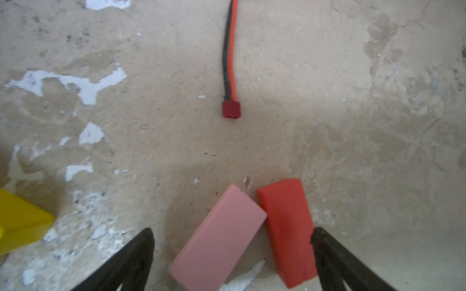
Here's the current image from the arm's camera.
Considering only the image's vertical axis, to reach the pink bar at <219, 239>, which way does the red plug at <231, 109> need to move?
down
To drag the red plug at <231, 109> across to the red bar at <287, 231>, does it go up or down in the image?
down
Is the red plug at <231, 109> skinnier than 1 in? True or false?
true
